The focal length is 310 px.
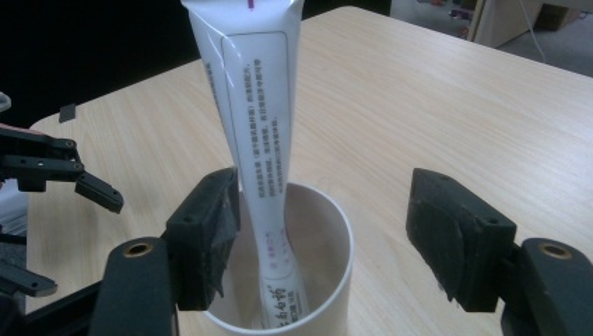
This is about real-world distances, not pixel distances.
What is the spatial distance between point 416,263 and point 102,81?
591 mm

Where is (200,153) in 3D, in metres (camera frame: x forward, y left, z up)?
(0.339, 0.106, 0.016)

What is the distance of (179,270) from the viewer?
0.230 feet

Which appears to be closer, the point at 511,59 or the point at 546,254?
the point at 546,254

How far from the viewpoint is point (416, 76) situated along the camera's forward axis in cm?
39.9

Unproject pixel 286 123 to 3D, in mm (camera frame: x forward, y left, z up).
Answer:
(122, 4, 18)

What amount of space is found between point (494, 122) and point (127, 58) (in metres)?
0.583

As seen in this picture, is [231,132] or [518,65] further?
[518,65]

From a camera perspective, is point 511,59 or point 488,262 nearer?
point 488,262

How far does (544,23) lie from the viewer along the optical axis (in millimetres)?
1934

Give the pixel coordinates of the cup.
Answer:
(329, 273)

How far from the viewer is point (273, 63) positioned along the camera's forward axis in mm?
113

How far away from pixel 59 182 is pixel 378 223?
34.0 centimetres

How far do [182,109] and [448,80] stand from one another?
0.348 meters

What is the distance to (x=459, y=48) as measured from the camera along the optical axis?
441 millimetres

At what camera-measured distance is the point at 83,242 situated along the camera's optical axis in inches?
10.72

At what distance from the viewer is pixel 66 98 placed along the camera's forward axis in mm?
532

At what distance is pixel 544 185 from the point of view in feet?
0.843
